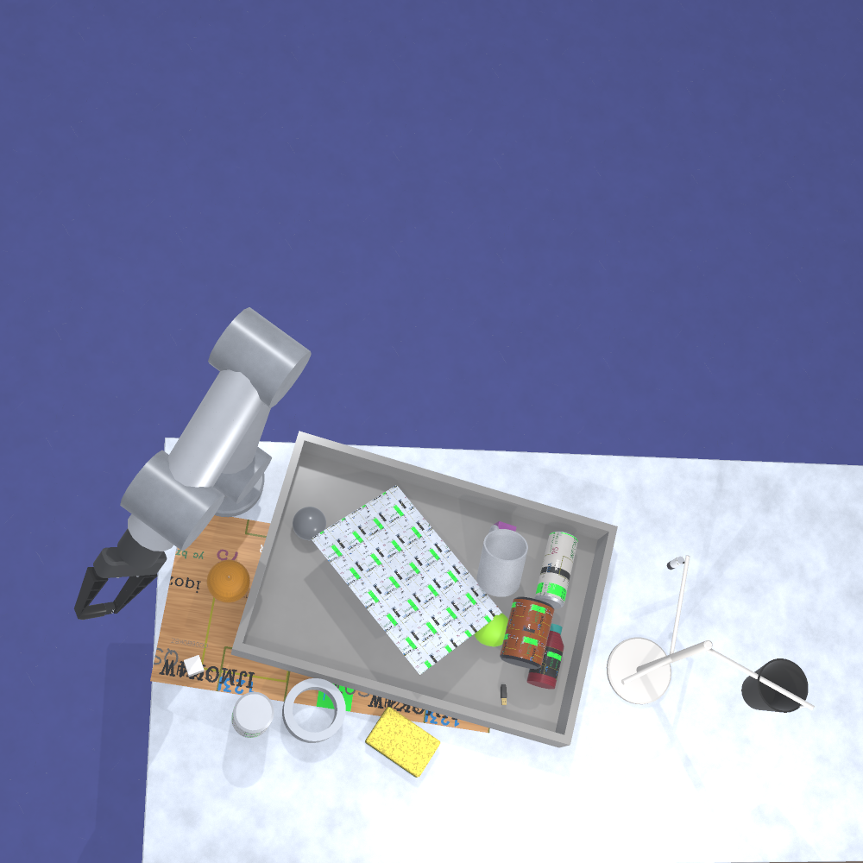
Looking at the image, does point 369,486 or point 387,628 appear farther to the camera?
point 369,486

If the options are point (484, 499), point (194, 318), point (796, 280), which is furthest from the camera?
point (796, 280)

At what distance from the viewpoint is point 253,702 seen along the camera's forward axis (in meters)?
2.156

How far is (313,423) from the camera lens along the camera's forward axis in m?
3.246

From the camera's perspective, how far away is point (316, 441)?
7.710 ft

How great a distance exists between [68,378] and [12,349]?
5.95 inches

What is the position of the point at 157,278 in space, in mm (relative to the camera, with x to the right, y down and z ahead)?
(-680, -380, 3287)

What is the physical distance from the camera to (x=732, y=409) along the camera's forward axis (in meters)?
3.447

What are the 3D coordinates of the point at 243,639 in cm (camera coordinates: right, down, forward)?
(-32.0, 35.4, 226.2)

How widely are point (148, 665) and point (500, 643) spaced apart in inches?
40.99

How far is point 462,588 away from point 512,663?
15.5cm

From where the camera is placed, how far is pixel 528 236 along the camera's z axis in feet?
11.462

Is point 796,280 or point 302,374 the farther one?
point 796,280

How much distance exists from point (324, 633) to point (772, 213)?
6.476ft

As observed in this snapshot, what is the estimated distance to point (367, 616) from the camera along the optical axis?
2348 millimetres

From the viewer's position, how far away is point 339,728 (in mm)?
2287

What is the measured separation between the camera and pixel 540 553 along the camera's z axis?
7.988ft

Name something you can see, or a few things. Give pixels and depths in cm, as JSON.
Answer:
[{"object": "can", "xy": [526, 633], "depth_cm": 226.9}]
